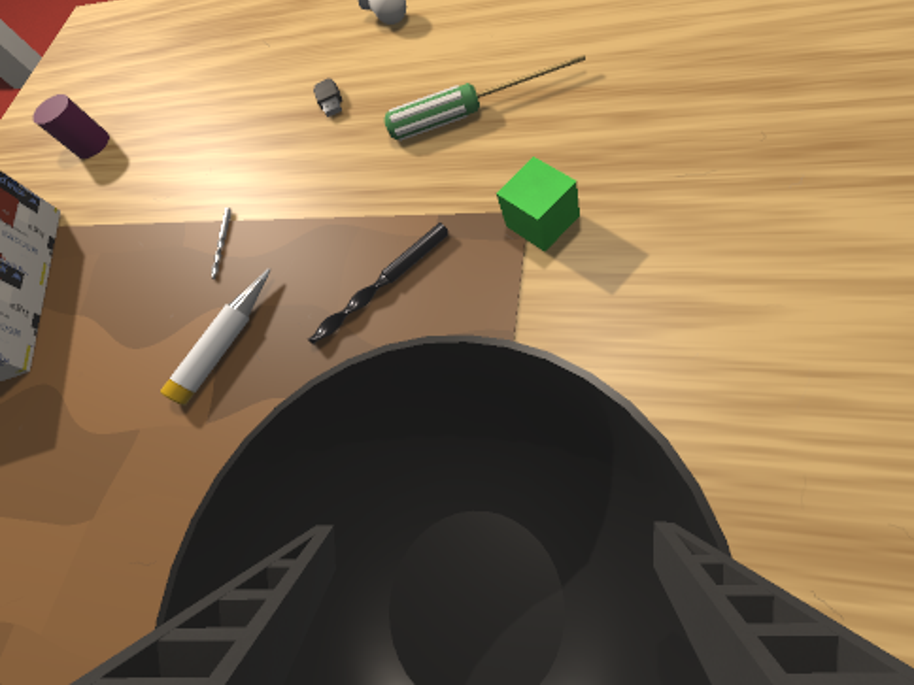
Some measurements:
**Question:** Project the fingertip-to-screwdriver at pixel column 448, row 106 vector onto the approach axis: how long is it?
[a] 0.12 meters
[b] 0.06 meters
[c] 0.22 meters
**Answer:** [c] 0.22 meters

**Question:** How far forward is the spot at column 304, row 655, measured from the fingertips along where the gripper points?
[a] 0.03 meters
[b] 0.02 meters
[c] 0.06 meters
**Answer:** [c] 0.06 meters

**Question:** From this vantage point, how far off is the bulb at pixel column 384, row 4?
[a] 0.40 meters
[b] 0.08 meters
[c] 0.24 meters
[d] 0.14 meters
**Answer:** [a] 0.40 meters

**Question:** What is the lateral distance, with direction, from the gripper tips to the bulb at pixel column 384, row 4?
[a] left 0.08 meters
[b] right 0.08 meters
**Answer:** [a] left 0.08 meters

**Question:** Up or down, and how much, to bring the fingers in line with the plug at pixel column 327, row 97 in the wrist camera picture?
[a] down 0.20 meters
[b] up 0.20 meters
**Answer:** [b] up 0.20 meters

**Question:** Would the gripper still be short of the plug at pixel column 327, row 97 after advancing 0.11 meters in the direction it points?
[a] No
[b] Yes
**Answer:** [b] Yes

**Question:** Which is closer, the drill bit at pixel column 221, row 240 or the bowl at pixel column 461, row 521, to the gripper fingertips?
[a] the drill bit
[b] the bowl
**Answer:** [b] the bowl

**Question:** Need the left-right offset of the screwdriver at pixel column 448, row 106 wrt the fingertips.
[a] right 0.03 meters
[b] left 0.03 meters
**Answer:** [b] left 0.03 meters

